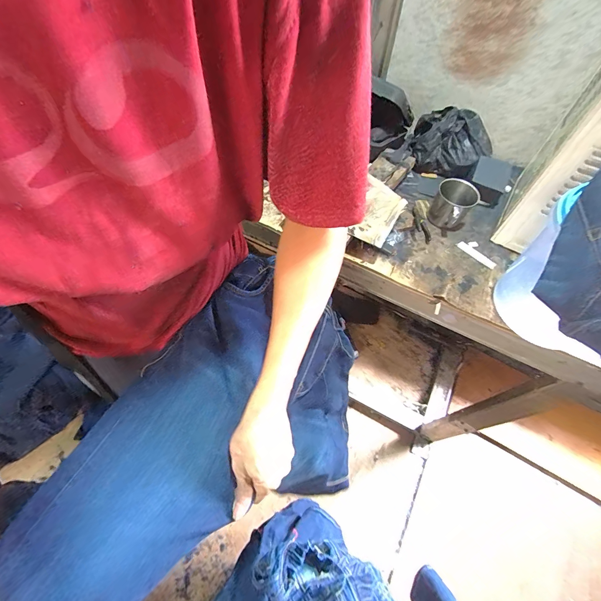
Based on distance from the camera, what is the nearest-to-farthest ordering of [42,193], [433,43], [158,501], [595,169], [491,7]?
1. [42,193]
2. [158,501]
3. [595,169]
4. [491,7]
5. [433,43]

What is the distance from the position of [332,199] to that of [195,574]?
4.303 ft

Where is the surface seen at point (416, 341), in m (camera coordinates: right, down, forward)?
(0.542, 0.193, 1.389)

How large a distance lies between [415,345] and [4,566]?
136.8 cm

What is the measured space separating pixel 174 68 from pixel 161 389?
0.377 metres

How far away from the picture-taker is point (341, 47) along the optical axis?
192 mm

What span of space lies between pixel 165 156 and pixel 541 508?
5.341 ft

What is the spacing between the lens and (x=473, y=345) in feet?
4.408

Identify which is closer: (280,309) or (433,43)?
(280,309)

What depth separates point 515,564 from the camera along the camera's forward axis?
1051mm

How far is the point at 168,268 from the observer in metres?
0.313

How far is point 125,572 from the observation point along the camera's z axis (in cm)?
31.8

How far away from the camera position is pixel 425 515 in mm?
1104

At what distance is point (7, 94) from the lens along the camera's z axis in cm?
15.4

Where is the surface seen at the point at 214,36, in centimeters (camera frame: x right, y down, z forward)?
(-5.2, -16.1, 18.0)

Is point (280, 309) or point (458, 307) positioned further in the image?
point (458, 307)

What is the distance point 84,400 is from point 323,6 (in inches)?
58.69

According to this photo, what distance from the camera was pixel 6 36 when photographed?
136 mm

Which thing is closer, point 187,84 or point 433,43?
point 187,84

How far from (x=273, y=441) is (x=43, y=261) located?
0.967 ft

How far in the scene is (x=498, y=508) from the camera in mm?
1133

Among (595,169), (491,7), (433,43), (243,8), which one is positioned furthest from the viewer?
(433,43)

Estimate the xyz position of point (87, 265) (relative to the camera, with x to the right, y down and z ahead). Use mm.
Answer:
(-195, -32, 270)
